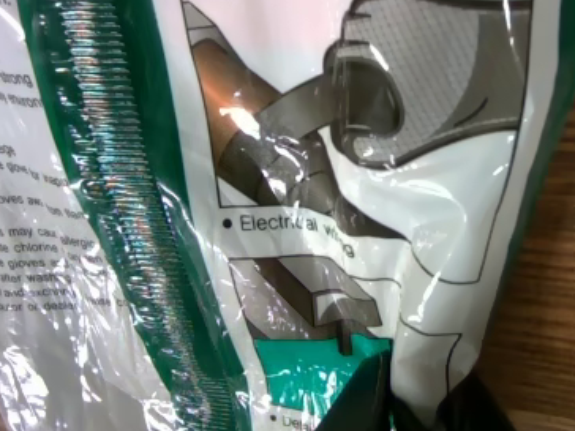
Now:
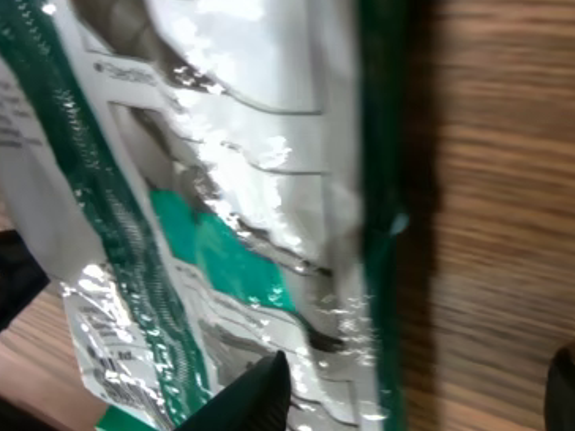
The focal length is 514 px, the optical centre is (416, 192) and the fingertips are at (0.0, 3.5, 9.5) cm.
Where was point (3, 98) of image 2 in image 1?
[74, 257]
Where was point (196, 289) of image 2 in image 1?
out of view
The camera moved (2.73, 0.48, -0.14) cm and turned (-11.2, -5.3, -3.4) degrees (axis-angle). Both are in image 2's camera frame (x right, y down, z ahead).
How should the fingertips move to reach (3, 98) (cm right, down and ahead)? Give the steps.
Same point in image 1: (74, 257)
Lens distortion: small
Corrected for the turn = (74, 257) rotated by (11.2, 5.3, 3.4) degrees = (139, 137)
Shift in x = 139 − 3 = 136 px
Pixels from centre = 139 − 416 = -277 px
Depth = (focal length × move right − pixels from centre × move ahead) ÷ shift = (514 × 2.73 − (-277) × (-0.14)) ÷ 136 = (1403.22 − 38.78) ÷ 136 = 1364.44 ÷ 136 = 10.0 cm
Right of the camera = (x − centre x) × depth ÷ focal length = (3 − 416) × 10.0 ÷ 514 = -8.0 cm
Down from the camera = (y − centre y) × depth ÷ focal length = (98 − 192) × 10.0 ÷ 514 = -1.8 cm
From the fingertips = (right, down, depth) − fingertips = (-8.0, -1.8, 10.0) − (0.0, 3.5, 9.5) = (-8.0, -5.3, 0.5) cm
If I closed now, would that point be between the fingertips? no
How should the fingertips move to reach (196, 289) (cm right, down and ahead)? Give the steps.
Same point in image 1: out of view, so can't triangulate
Depth by eye ≈ 10.9 cm
Right of the camera = (x − centre x) × depth ÷ focal length = (196 − 416) × 10.9 ÷ 514 = -4.7 cm
Down from the camera = (y − centre y) × depth ÷ focal length = (289 − 192) × 10.9 ÷ 514 = 2.1 cm
From the fingertips = (right, down, depth) − fingertips = (-4.7, 2.1, 10.9) − (0.0, 3.5, 9.5) = (-4.7, -1.4, 1.4) cm
If I closed now, would that point be between the fingertips? no
